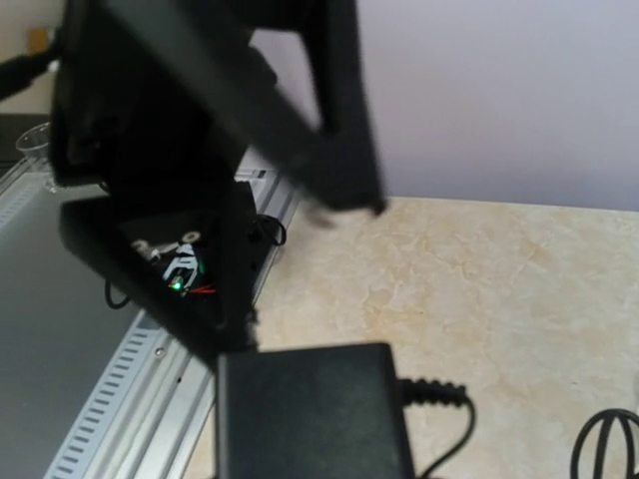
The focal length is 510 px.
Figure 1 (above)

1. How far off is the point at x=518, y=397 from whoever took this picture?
42.5 cm
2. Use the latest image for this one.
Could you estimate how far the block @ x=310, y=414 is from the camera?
8.4 cm
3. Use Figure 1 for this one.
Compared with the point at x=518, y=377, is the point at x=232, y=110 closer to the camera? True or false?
True
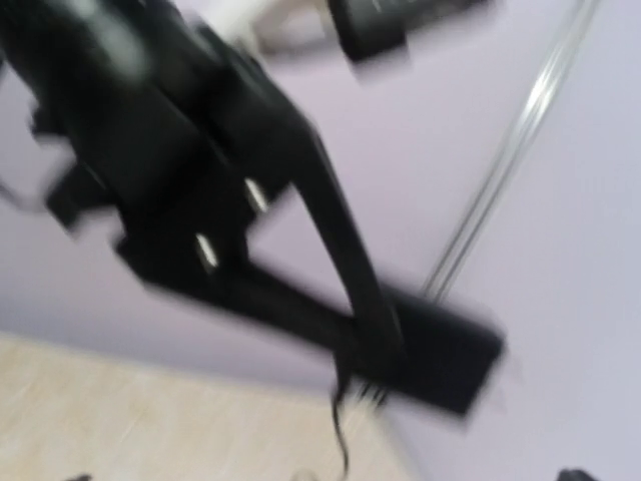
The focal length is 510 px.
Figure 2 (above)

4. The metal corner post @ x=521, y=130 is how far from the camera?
76.9 cm
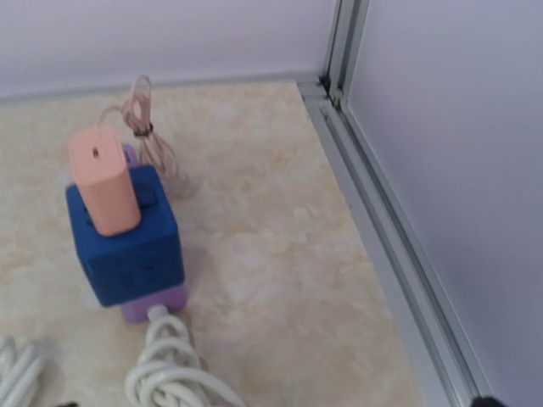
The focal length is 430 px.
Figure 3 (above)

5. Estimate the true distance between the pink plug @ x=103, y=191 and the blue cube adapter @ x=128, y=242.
3.8 cm
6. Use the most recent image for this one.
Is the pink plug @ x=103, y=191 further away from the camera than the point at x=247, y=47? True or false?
False
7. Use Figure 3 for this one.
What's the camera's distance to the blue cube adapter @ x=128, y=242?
23.3 cm
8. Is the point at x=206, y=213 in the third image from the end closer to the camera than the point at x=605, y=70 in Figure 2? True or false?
True
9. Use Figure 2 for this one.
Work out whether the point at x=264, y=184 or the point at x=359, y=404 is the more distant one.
The point at x=359, y=404
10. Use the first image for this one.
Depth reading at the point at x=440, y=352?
47.3 cm
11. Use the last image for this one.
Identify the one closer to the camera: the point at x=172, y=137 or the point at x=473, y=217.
The point at x=473, y=217
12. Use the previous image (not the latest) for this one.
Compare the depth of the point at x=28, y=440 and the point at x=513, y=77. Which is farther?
The point at x=513, y=77
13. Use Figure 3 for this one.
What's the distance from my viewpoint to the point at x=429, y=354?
30.8 cm
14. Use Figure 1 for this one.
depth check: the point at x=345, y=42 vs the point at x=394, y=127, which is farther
The point at x=394, y=127
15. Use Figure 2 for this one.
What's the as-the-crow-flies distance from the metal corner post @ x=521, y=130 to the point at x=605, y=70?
16.0 cm
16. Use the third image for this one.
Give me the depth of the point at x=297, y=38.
52.0 cm
